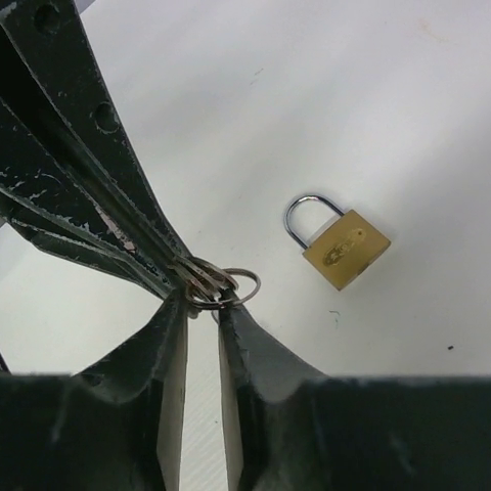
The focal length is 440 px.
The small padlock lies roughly 30.7 centimetres from the fingertips.
